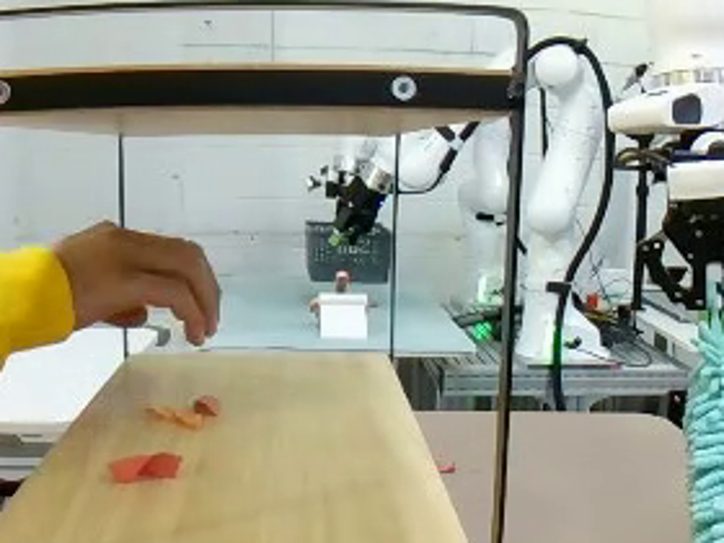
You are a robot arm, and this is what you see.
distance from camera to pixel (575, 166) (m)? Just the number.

2.028

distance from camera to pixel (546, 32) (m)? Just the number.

3.691

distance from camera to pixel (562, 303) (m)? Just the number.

2.069

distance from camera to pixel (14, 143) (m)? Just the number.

3.377

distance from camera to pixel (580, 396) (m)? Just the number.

2.046

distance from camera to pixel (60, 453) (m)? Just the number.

0.449

